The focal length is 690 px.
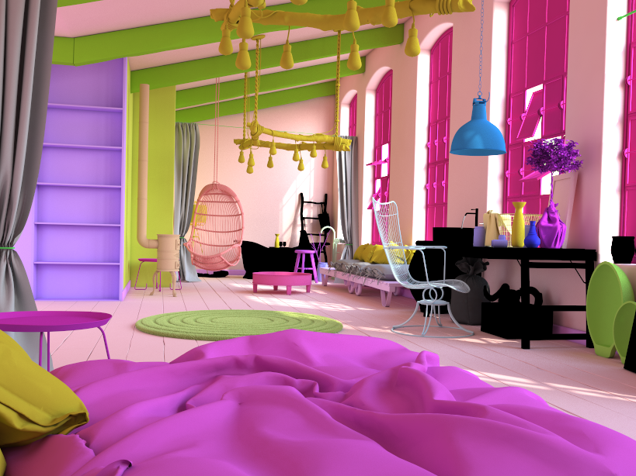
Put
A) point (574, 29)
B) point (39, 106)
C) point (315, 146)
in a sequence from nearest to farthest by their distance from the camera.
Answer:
1. point (39, 106)
2. point (574, 29)
3. point (315, 146)

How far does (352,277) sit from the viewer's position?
9.99 metres

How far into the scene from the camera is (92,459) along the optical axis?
1510 millimetres

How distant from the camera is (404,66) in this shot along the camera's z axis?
34.3 feet

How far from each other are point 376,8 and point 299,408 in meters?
3.48

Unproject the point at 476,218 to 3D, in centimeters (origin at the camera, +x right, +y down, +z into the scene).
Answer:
(167, -21, 722)

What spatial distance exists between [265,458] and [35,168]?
3.01 metres

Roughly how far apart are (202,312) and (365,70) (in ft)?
22.8

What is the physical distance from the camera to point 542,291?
6468 mm

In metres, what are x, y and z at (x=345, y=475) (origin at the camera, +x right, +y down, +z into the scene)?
(0.06, 0.47, 1.36)

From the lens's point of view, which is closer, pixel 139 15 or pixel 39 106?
pixel 39 106

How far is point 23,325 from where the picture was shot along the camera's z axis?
296 cm

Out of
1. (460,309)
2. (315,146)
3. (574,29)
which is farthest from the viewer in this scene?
(315,146)

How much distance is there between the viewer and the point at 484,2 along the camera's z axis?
783 cm

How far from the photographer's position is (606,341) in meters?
5.27

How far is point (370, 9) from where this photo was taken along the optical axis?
4.67 meters

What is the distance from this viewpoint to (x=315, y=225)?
1456cm

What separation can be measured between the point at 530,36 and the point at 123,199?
5.04 m

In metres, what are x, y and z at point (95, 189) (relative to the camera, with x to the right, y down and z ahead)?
(-2.75, -0.60, 8.59)

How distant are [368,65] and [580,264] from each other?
24.7 feet

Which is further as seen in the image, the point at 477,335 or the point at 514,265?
the point at 514,265

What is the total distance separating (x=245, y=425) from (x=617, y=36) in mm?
5202

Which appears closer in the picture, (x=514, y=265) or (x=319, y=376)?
(x=319, y=376)
